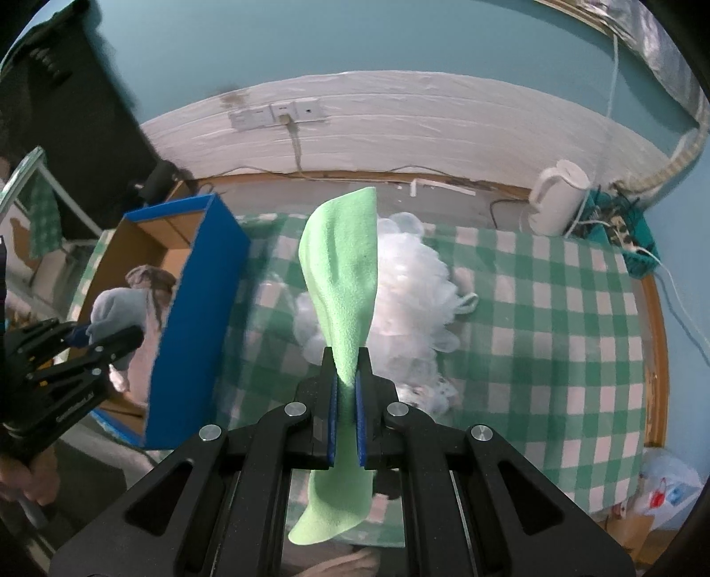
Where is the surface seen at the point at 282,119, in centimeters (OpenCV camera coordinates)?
(-20.2, -55.9, 77.3)

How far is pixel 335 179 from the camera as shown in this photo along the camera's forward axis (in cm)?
97.1

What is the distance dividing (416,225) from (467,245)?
89 millimetres

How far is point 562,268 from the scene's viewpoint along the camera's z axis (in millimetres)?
304

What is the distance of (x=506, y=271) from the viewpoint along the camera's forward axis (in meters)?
0.321

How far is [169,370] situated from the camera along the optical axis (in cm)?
22.7

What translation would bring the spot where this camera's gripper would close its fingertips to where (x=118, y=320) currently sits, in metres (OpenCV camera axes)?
(-0.170, -0.012, 0.024)

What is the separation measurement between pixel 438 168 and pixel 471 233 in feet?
2.032

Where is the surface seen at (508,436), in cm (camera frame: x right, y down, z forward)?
(18.7, 16.8, 23.6)

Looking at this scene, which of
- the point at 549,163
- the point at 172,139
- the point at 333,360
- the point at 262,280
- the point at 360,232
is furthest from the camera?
the point at 172,139

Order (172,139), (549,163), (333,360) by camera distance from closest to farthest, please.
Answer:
(333,360), (549,163), (172,139)

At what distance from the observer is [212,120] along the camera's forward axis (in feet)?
2.596

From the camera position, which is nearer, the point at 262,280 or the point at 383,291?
the point at 383,291

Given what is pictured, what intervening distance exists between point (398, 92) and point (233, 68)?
0.516 metres

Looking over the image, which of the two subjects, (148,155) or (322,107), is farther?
(148,155)

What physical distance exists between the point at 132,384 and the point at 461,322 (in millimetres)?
463

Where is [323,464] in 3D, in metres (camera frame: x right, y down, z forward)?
(-0.006, 0.050, 0.066)

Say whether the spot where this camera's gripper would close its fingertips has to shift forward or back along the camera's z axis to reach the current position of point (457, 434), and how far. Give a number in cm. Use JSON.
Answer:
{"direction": "back", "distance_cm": 6.0}

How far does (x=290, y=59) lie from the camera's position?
1.869ft

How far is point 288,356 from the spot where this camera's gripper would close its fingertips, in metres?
0.193

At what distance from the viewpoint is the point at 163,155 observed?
3.167 ft

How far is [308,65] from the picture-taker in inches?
23.04

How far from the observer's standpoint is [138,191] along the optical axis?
0.889 metres

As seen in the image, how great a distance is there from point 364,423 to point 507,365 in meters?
0.282

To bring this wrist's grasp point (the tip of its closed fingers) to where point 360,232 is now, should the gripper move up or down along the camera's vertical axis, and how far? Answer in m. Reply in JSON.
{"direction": "up", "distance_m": 0.064}

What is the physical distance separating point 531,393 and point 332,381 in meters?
0.292

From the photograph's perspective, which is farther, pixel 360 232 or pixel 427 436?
pixel 360 232
